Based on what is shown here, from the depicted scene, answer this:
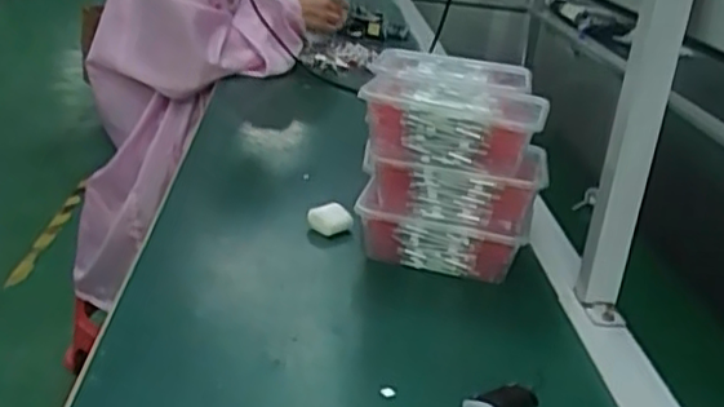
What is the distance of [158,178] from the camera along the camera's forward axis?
1413 millimetres

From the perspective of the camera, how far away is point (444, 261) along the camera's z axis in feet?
2.470

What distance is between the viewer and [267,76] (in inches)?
52.56

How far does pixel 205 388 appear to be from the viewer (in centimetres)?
56.7

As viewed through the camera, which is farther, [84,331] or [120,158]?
[84,331]

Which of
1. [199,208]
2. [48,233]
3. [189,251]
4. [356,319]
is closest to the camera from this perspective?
[356,319]

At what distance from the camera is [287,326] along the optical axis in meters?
0.649

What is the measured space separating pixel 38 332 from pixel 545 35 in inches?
61.68

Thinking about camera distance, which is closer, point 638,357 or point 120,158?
point 638,357

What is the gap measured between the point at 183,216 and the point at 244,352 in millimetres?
292

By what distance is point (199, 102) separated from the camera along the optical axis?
54.00 inches

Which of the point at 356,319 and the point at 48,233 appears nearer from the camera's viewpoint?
the point at 356,319

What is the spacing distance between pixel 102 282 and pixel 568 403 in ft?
4.047

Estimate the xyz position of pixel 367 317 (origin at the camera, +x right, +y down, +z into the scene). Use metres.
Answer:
(0.004, 0.095, 0.666)

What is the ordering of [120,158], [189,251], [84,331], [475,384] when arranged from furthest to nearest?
1. [84,331]
2. [120,158]
3. [189,251]
4. [475,384]

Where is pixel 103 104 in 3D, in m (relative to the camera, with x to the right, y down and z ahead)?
(-0.445, -0.171, 1.381)

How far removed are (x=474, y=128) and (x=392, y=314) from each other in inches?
6.87

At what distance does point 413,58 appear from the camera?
866mm

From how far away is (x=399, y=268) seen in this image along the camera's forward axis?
2.498 ft

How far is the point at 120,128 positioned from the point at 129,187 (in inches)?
4.28

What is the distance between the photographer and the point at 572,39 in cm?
210.2

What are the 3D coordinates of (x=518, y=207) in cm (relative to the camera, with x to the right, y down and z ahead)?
(14.2, 0.4, 72.7)

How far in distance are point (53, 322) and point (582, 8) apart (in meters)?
1.499
